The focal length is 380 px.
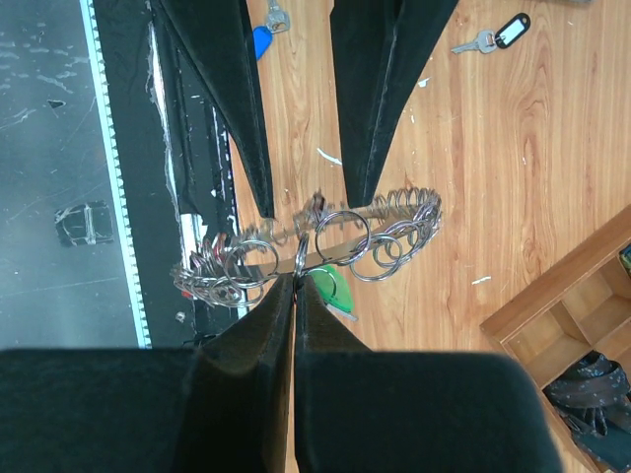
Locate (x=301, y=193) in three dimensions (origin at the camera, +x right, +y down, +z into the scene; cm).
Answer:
(-1.3, -4.6, 44.1)

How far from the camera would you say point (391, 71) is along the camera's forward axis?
100 mm

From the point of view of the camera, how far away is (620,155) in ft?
1.58

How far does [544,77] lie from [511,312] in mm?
288

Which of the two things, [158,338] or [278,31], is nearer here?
[278,31]

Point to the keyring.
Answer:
(394,213)

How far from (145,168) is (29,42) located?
0.16m

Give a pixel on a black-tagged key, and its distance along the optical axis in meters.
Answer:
(501, 32), 0.435 meters

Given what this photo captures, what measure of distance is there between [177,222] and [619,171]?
0.55 metres

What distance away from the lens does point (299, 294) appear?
12.2 cm

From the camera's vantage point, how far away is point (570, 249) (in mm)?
494

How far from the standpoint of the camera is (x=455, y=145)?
45.3 centimetres

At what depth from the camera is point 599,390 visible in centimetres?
43.3

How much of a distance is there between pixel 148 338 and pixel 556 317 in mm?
513

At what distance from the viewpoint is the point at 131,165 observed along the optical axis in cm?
41.2

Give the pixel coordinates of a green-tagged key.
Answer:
[329,289]

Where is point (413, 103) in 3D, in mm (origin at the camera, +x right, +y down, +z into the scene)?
(116, -150, 439)

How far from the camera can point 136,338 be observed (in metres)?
0.45

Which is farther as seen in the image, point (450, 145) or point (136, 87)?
point (450, 145)

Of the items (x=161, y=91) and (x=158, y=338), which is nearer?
(x=161, y=91)
